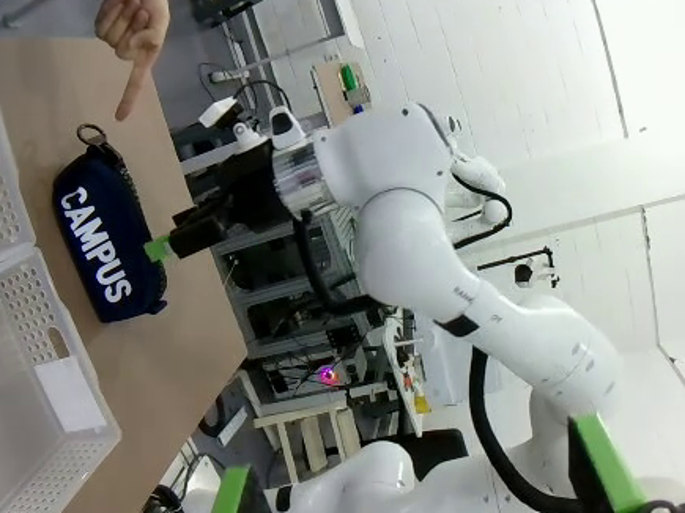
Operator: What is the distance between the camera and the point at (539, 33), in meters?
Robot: It's 3.744 m away.
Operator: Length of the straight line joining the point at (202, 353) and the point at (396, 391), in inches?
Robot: About 75.3 in apart.
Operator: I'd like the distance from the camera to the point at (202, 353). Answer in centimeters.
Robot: Maybe 88.7 cm.
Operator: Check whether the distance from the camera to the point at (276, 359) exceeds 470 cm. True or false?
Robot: False
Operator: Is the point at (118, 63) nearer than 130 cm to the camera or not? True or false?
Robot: True
